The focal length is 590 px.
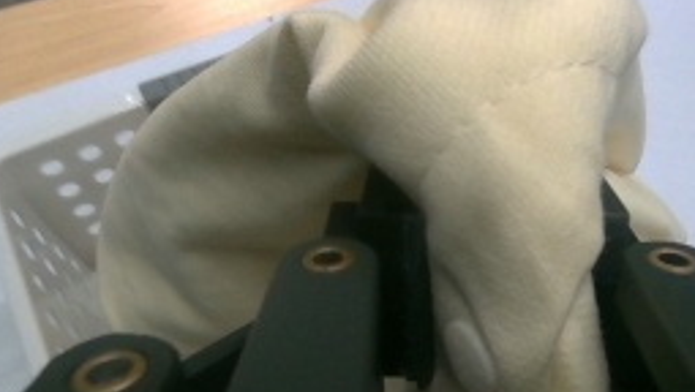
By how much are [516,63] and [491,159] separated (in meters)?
0.014

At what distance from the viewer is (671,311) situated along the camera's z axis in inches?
2.61

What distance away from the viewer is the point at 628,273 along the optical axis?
0.075m

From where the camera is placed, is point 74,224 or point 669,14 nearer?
point 74,224

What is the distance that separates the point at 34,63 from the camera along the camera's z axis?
1.376 feet

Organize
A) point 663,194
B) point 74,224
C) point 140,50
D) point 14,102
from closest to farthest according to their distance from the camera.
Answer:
point 74,224, point 663,194, point 14,102, point 140,50

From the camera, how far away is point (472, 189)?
0.254 feet

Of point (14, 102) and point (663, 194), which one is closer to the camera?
point (663, 194)

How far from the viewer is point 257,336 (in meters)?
0.068

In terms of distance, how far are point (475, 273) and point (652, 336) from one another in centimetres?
2.3

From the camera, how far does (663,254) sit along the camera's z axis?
0.078 meters

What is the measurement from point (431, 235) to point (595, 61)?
0.111 ft

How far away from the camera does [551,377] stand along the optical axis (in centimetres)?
7.4

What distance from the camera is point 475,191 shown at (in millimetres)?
77

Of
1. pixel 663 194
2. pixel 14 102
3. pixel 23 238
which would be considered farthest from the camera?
pixel 14 102

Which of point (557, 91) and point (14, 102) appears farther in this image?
point (14, 102)

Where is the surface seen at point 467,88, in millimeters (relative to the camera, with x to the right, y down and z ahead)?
(16, -14, 79)

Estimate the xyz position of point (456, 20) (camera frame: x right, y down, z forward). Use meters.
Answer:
(0.015, -0.024, 0.082)

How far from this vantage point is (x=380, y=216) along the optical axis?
8.8 centimetres

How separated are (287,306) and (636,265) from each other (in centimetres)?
4.6

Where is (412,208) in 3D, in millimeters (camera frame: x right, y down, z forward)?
(10, 2, 87)

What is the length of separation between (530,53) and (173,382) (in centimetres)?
6.1

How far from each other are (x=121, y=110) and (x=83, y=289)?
9.5 cm
